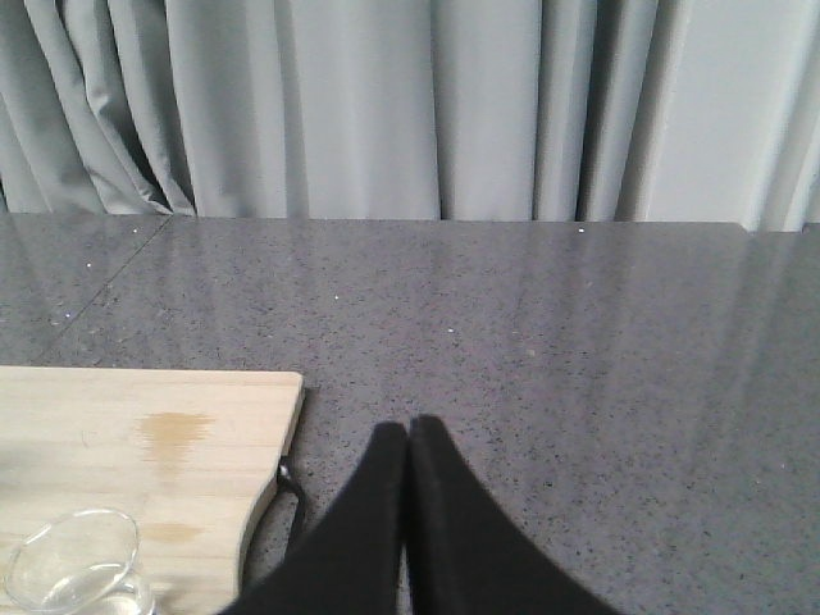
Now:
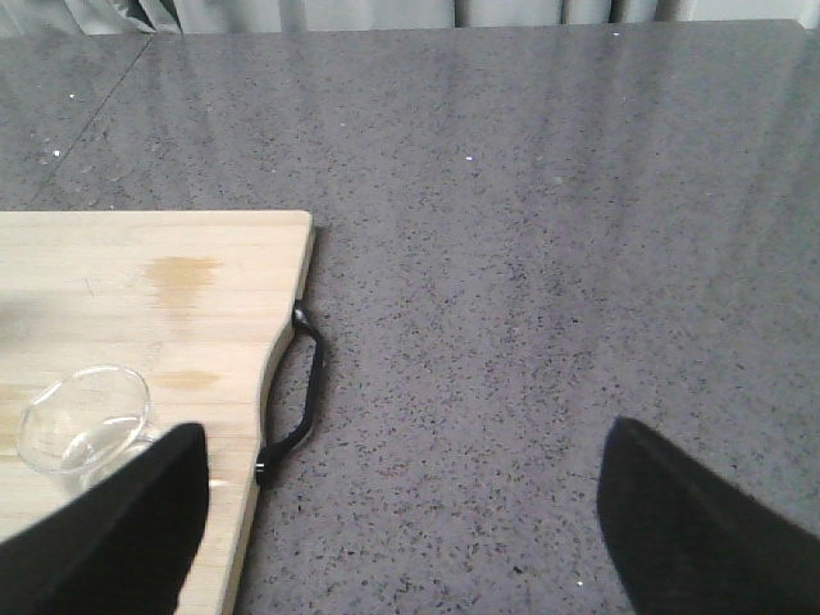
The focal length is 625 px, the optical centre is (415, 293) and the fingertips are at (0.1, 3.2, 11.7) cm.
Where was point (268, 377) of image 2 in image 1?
[249, 532]
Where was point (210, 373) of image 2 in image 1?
[193, 526]
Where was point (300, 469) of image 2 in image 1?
out of view
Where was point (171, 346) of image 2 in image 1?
[157, 498]
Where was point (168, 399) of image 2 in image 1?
[149, 551]
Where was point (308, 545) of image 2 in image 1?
out of view
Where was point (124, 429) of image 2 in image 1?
[107, 575]
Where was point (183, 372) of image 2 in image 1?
[167, 524]
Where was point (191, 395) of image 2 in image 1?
[172, 547]
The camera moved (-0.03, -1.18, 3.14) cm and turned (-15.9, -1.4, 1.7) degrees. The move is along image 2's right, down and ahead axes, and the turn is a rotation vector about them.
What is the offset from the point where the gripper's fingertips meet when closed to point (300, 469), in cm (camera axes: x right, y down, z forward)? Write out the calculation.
Match in image 1: out of view, so can't triangulate
Depth by eye ~ 30.4 cm
Right of the camera = (x - centre x) * depth / focal length = (300 - 415) * 30.4 / 625 = -5.6 cm
Down from the camera = (y - centre y) * depth / focal length = (469 - 293) * 30.4 / 625 = 8.6 cm
Offset = (right, down, depth) - fingertips = (-5.6, 8.6, 30.4) - (0.1, 3.2, 11.7) = (-5.7, 5.4, 18.7) cm
Is that point where the fingertips would close? no
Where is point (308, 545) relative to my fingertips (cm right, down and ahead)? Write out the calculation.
Match in image 1: out of view, so can't triangulate
Depth by eye ~ 27.8 cm
Right of the camera = (x - centre x) * depth / focal length = (308 - 415) * 27.8 / 625 = -4.8 cm
Down from the camera = (y - centre y) * depth / focal length = (545 - 293) * 27.8 / 625 = 11.2 cm
Offset = (right, down, depth) - fingertips = (-4.8, 11.2, 27.8) - (0.1, 3.2, 11.7) = (-4.9, 8.0, 16.1) cm
Is that point where the fingertips would close? no
